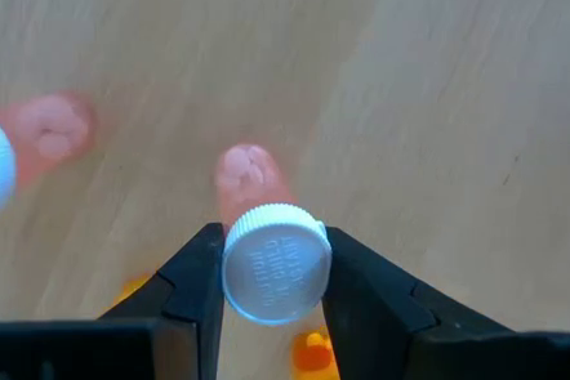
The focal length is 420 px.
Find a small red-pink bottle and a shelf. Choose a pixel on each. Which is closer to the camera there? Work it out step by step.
Small red-pink bottle: at (257, 215), depth ~ 9.3 cm
Shelf: at (445, 81), depth ~ 14.3 cm
Comparison: 9.3 < 14.3
Closer: small red-pink bottle
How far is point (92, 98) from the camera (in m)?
0.147
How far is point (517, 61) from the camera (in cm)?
14.0
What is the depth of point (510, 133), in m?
0.147
